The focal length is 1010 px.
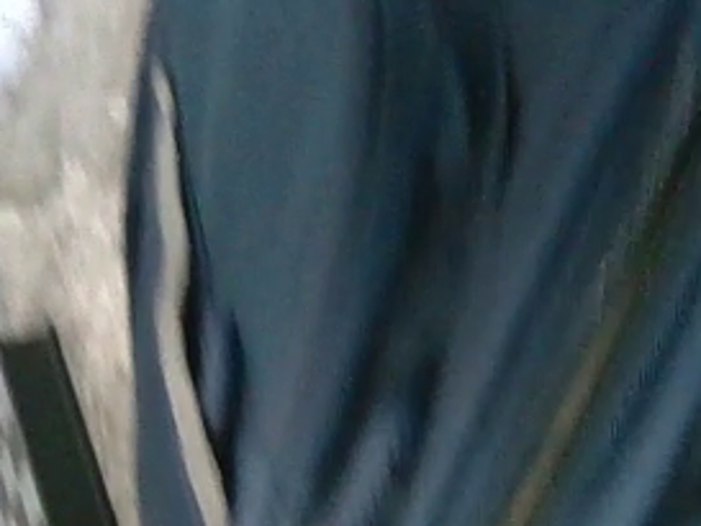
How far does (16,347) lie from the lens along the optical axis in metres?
0.701

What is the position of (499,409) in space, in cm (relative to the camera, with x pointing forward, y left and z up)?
(13.5, -2.0, -2.0)

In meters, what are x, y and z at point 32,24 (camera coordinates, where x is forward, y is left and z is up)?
(0.704, 0.217, 0.161)

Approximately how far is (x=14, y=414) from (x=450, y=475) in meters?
0.597

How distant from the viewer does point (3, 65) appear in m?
0.739

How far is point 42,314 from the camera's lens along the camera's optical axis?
740 millimetres

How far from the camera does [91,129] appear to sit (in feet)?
1.974

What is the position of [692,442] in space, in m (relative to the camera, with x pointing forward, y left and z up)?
(0.128, -0.044, -0.023)

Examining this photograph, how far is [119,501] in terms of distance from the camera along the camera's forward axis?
2.078 ft

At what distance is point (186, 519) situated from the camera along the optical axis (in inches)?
8.13

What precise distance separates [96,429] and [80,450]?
0.067 ft

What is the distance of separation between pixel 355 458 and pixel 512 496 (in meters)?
0.027

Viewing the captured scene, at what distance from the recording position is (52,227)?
69.4 centimetres

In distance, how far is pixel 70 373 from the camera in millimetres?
696

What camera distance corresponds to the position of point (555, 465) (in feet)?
0.443
